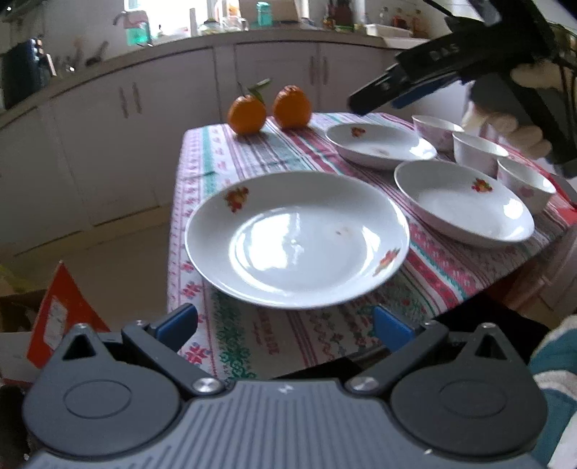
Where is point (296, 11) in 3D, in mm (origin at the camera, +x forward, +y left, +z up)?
(1162, -60, 1371)

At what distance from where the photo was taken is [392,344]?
0.109 metres

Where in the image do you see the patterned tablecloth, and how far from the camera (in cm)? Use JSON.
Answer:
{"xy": [274, 155], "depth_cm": 40.9}

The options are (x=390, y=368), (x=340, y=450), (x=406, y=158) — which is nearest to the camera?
(x=340, y=450)

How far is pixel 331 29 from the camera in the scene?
122.2 centimetres

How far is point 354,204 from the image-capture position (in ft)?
0.841

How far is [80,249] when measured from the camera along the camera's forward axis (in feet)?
3.641

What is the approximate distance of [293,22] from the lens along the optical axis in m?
1.180

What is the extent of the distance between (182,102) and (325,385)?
3.809ft

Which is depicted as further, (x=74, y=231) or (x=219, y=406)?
(x=74, y=231)

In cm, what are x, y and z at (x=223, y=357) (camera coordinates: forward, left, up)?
(15.2, 3.8, -7.1)

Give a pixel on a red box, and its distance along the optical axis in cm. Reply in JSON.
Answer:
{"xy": [61, 310], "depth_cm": 48.6}

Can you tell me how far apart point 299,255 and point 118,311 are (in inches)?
37.40

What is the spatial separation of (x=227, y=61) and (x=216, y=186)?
0.891 meters

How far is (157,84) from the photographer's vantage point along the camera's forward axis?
2.810ft

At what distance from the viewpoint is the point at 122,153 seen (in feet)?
3.164

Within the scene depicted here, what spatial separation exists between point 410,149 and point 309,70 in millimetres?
879

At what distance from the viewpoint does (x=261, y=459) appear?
0.038 m

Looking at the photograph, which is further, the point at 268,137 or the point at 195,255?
the point at 268,137
